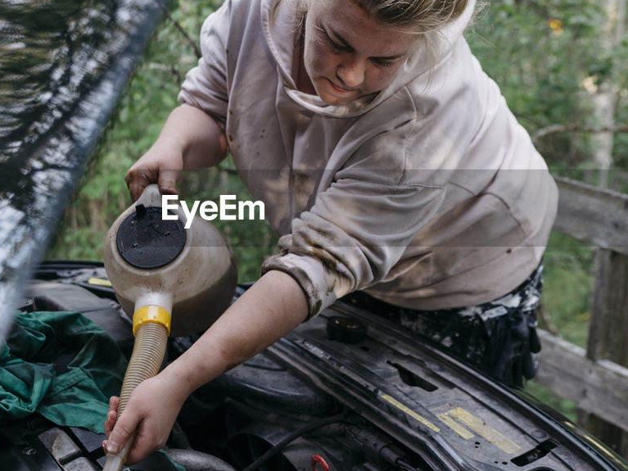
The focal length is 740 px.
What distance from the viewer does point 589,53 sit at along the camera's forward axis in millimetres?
6693

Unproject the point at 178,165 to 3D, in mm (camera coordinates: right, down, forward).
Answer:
(-361, -186, 1967)

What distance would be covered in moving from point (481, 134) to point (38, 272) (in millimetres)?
1472

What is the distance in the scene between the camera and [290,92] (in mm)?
1782

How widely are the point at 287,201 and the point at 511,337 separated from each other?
910mm

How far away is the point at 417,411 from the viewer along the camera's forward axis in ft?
6.01

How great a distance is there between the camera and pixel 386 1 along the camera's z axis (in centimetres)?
142

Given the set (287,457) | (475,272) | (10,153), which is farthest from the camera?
(475,272)

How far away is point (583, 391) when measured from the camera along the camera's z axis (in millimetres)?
3465

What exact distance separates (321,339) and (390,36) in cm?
100

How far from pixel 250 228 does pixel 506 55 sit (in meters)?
3.83

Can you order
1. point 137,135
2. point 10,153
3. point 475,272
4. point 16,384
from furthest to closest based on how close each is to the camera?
point 137,135 → point 475,272 → point 16,384 → point 10,153

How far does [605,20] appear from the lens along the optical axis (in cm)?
642

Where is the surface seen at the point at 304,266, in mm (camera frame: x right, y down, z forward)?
(-21, 66, 1576)

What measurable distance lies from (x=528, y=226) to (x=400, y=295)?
1.42 feet

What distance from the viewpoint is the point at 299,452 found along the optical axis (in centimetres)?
189

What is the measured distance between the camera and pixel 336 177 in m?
1.74

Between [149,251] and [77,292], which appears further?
[77,292]

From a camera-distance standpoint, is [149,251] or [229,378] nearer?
[149,251]

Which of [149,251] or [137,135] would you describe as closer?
[149,251]

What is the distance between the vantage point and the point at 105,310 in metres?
2.16

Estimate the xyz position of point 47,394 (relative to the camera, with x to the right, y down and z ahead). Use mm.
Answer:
(-584, 348, 1626)

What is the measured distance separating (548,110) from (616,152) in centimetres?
479
